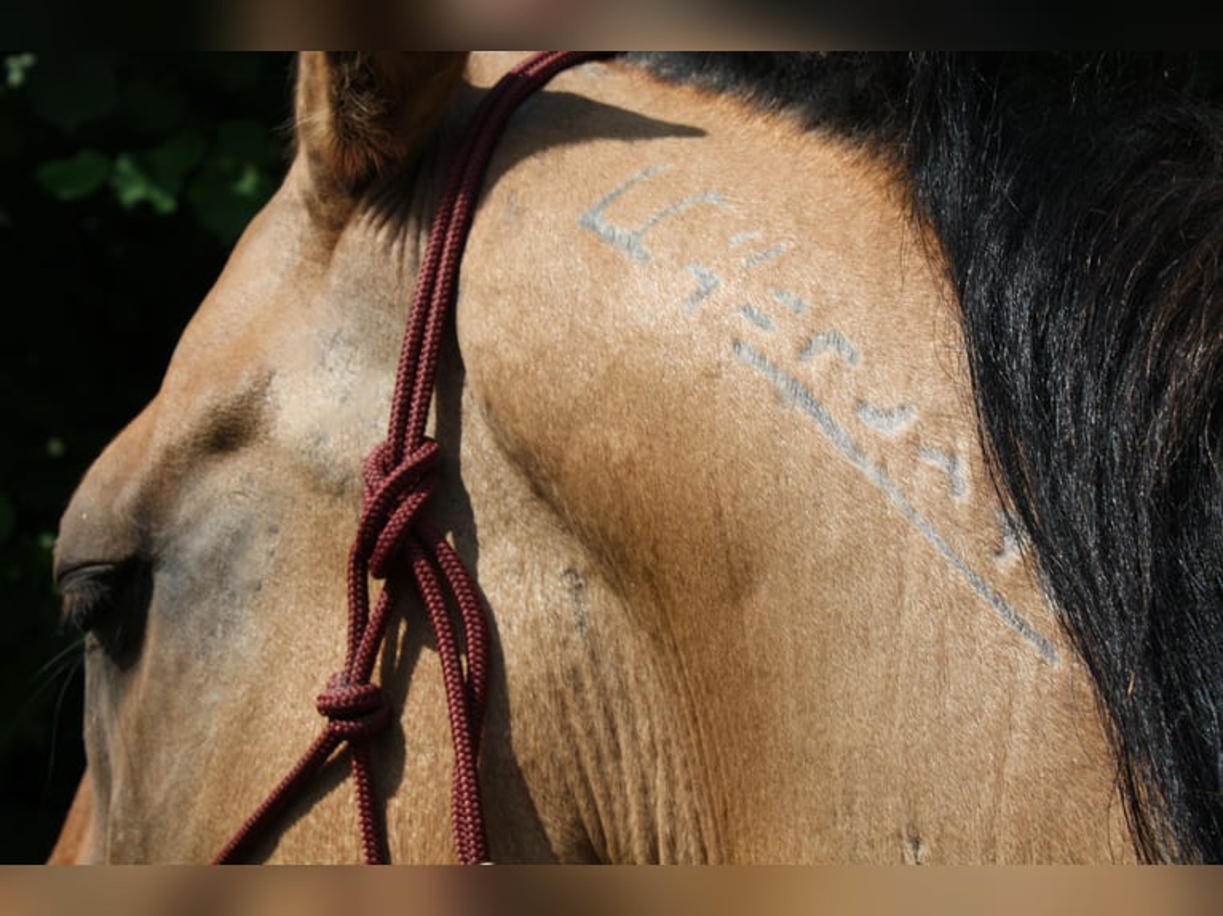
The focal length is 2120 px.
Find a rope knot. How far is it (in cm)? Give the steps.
Position in the image: (395, 500)
Edges: (369, 570), (423, 438)
Size in pixels = sqrt((423 - 369)^2 + (570 - 438)^2) = 143 px
Real size: about 5.8 cm
Depth = focal length * real size / size in pixels = 2120 * 5.8 / 143 = 86.0 cm
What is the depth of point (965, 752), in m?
0.732
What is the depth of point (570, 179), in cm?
88.2
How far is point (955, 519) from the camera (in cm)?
75.1
